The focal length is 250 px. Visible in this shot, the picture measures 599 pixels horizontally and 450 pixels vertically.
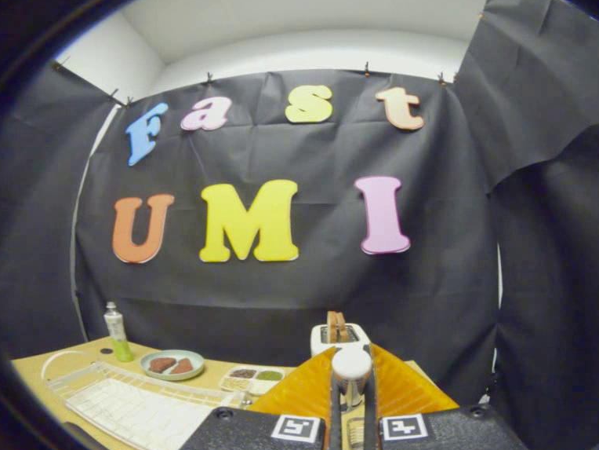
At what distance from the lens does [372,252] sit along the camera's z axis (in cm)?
78.3

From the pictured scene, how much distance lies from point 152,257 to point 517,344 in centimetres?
134.2

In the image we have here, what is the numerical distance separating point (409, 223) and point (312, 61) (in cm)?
107.7

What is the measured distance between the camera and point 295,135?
95.4 cm

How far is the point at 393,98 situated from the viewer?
0.95 m

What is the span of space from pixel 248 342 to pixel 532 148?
45.14 inches

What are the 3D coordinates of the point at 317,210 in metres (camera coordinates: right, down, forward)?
(0.059, -0.058, 0.858)

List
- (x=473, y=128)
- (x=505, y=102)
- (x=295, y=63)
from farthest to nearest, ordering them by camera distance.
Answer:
(x=295, y=63) → (x=473, y=128) → (x=505, y=102)

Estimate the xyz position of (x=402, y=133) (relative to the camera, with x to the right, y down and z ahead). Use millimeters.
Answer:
(396, -443, 909)

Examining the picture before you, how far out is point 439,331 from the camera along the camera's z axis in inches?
26.99

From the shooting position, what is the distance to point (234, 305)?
2.535ft

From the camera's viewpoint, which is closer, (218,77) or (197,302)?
(197,302)

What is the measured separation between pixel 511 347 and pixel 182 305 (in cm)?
116.1

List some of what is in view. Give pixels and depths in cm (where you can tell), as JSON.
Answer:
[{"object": "tan table", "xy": [75, 361]}, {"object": "pale round plate", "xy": [172, 364], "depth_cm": 56.2}, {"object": "white dish rack", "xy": [135, 412]}, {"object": "white toaster", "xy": [339, 335]}, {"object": "slim spoon", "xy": [352, 368]}, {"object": "green bottle", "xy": [117, 334]}]

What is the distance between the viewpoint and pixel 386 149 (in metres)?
0.90

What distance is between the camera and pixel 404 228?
0.80 meters

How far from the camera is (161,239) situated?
0.85m

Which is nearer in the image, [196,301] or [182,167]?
[196,301]
